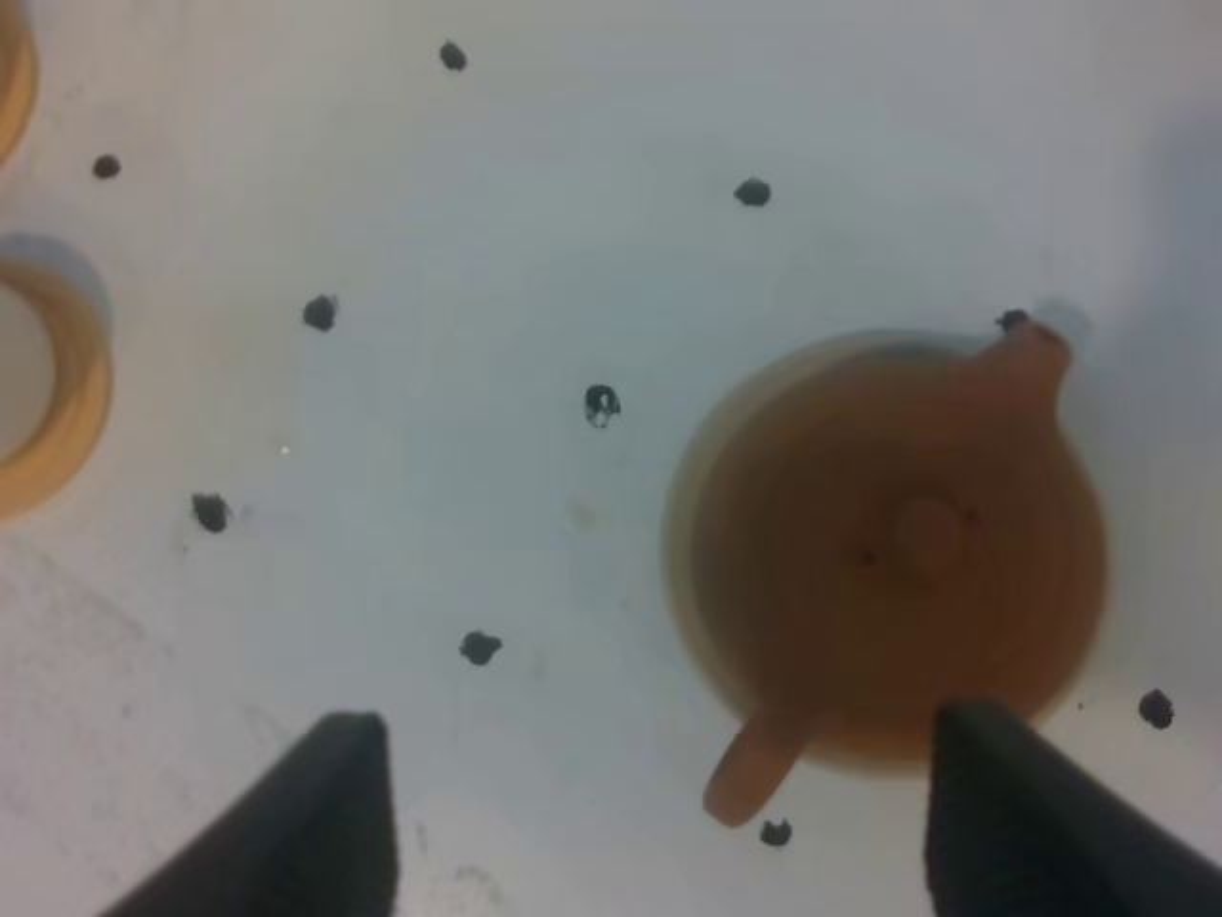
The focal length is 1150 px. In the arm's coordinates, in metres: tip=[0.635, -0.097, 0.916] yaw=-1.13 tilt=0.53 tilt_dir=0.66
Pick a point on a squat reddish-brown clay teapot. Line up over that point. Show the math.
Squat reddish-brown clay teapot: at (898, 554)
Spot straight below the gripper: (714, 672)
Offset right in the image ≈ 0.039 m
Offset up in the image ≈ 0.026 m
Image right, in the arm's axes = (cos(yaw), sin(yaw)) = (cos(-1.13), sin(-1.13)) = (0.427, -0.904)
Image up, in the arm's axes = (-sin(yaw), cos(yaw)) = (0.904, 0.427)
Move = offset right × image right + offset up × image up = 0.039 × (0.427, -0.904) + 0.026 × (0.904, 0.427) = (0.040, -0.024) m
Target = tip + move = (0.635, -0.097) + (0.040, -0.024) = (0.675, -0.121) m
Length of the move = √(0.040² + (-0.024)²) = 0.047 m
Lined up already (within 0.02 m)? 0.047 ≥ 0.02, so no
